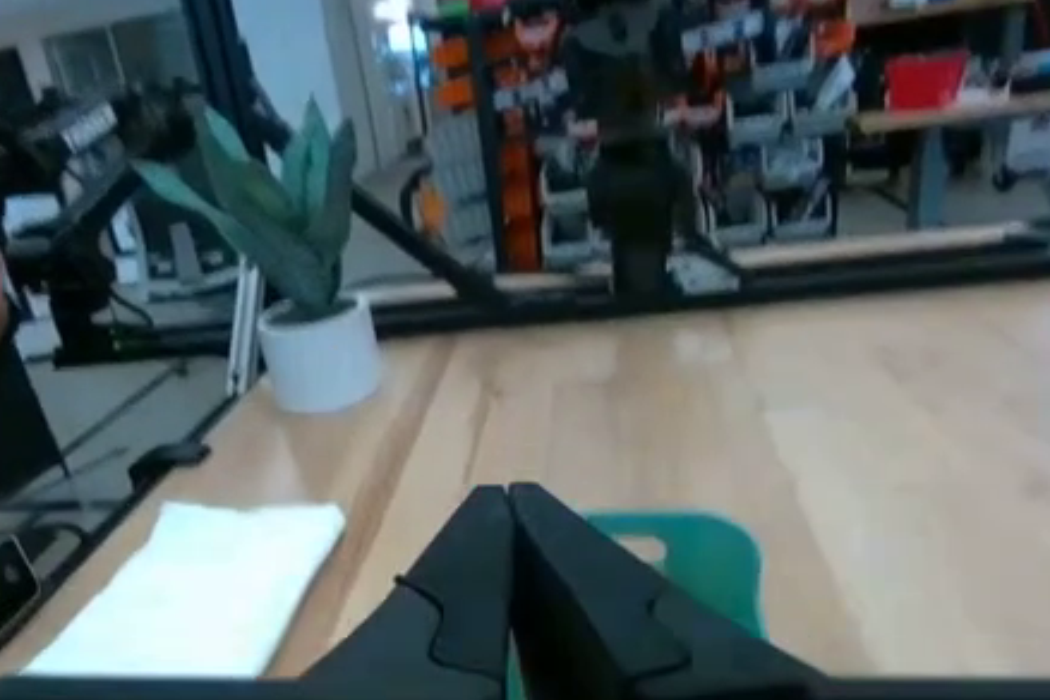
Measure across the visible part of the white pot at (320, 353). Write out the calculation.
Physical span ≈ 8.8 cm
Edge pixels: (266, 361), (378, 349)
Apparent span = √((378 - 266)² + (361 - 349)²) = 113 px
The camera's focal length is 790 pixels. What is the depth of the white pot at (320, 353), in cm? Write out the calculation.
Depth = focal length × physical span / apparent span = 790 × 8.8 / 113 = 61.5 cm
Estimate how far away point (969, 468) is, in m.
0.41
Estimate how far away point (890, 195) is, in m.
2.98
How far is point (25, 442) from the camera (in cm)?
238.5
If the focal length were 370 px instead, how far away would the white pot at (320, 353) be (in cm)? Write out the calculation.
Depth = focal length × physical span / apparent span = 370 × 8.8 / 113 = 28.8 cm
